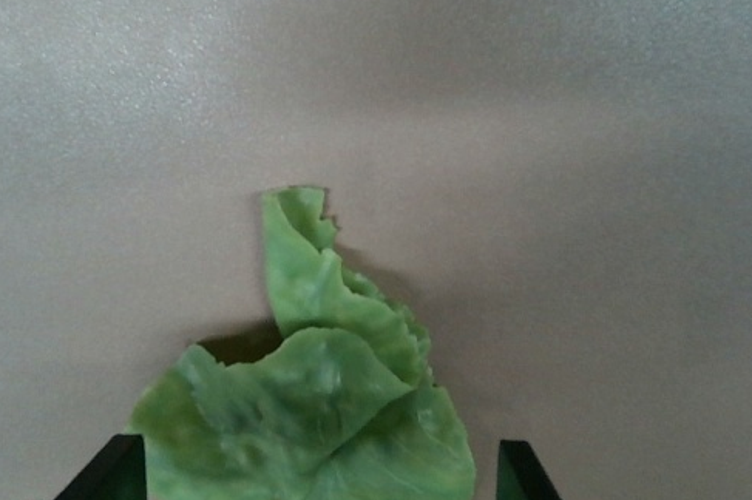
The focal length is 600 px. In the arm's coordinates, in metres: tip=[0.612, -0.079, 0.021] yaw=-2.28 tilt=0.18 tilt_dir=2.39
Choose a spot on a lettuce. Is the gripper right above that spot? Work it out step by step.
Lettuce: pixel (309, 460)
Going straight down, the gripper lands at: (325, 442)
Offset right in the image: about -0.005 m
Offset up in the image: about -0.006 m
Image right, in the arm's axes = (cos(yaw), sin(yaw)) = (cos(-2.28), sin(-2.28)) = (-0.651, -0.759)
Image up, in the arm's axes = (-sin(yaw), cos(yaw)) = (0.759, -0.651)
Move = offset right * image right + offset up * image up = -0.005 * (-0.651, -0.759) + (-0.006) * (0.759, -0.651) = (-0.001, 0.008) m
Target = tip + move = (0.612, -0.079) + (-0.001, 0.008) = (0.611, -0.071) m
Distance to move = sqrt((-0.001)^2 + 0.008^2) = 0.008 m
Lined up (within 0.02 m)? 0.008 < 0.02, so yes
